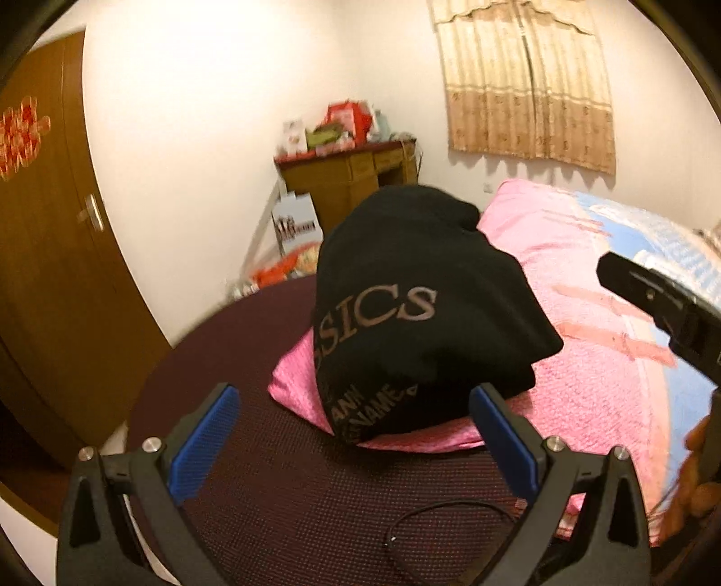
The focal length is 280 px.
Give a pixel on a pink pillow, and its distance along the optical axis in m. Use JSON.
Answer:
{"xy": [302, 387], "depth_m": 0.269}

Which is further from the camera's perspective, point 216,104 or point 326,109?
point 326,109

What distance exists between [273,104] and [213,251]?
1.037 metres

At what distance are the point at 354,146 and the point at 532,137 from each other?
135.1 centimetres

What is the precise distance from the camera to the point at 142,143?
822 millimetres

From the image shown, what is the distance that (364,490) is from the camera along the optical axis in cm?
18.7

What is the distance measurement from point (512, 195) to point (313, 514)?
1081 millimetres

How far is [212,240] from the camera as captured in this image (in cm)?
135.9

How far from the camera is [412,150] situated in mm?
1986

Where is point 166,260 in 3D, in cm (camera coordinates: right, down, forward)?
(-93.3, -23.3, 113.8)

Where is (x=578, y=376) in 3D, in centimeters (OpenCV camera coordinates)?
(22.8, 7.0, 20.4)

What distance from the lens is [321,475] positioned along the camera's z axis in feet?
0.668

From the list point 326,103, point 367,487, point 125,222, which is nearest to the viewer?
point 367,487

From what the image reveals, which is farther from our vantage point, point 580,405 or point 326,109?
point 326,109

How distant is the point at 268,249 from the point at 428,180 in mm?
1491

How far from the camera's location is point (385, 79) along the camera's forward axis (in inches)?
70.11

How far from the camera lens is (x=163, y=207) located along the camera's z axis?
104.6 centimetres

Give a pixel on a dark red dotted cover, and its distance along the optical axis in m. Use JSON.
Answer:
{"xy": [280, 504], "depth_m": 0.184}

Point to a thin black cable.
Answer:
[452,502]

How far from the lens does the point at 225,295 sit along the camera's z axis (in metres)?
1.519
